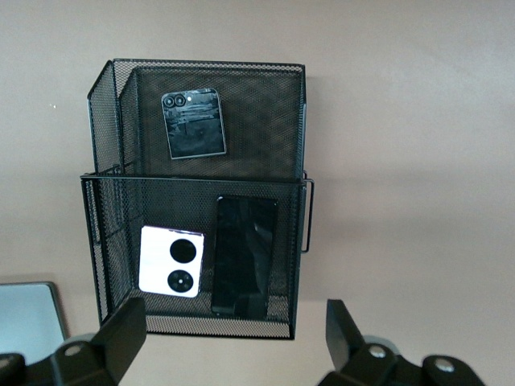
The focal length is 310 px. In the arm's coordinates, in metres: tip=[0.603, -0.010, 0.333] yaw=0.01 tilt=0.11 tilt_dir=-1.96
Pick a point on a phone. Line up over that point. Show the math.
Phone: at (191, 112)
Going straight down, the gripper lands at: (255, 209)
Error right in the picture ~ -0.081 m
Error up in the picture ~ 0.113 m
Picture right, in the arm's axes = (cos(yaw), sin(yaw)) = (cos(0.01), sin(0.01)) = (1.000, 0.010)
Picture up, in the arm's axes = (-sin(yaw), cos(yaw)) = (-0.010, 1.000)
Move = error right * picture right + error up * picture up = -0.081 * (1.000, 0.010) + 0.113 * (-0.010, 1.000) = (-0.082, 0.112) m
Target = tip + move = (0.603, -0.010) + (-0.082, 0.112) = (0.521, 0.102) m
Length of the move = sqrt((-0.082)**2 + 0.112**2) = 0.139 m
Lined up already (within 0.02 m)? 0.139 >= 0.02, so no
